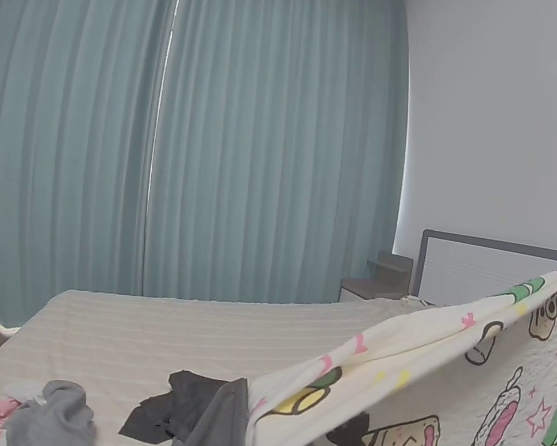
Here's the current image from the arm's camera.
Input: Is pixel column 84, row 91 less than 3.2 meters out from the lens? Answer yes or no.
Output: yes
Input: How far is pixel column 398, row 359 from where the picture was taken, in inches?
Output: roughly 3.3 inches
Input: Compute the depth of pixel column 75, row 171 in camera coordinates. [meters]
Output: roughly 1.391 meters
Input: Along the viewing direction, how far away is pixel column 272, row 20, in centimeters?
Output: roughly 168.9 centimeters
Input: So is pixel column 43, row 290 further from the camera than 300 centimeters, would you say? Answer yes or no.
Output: no
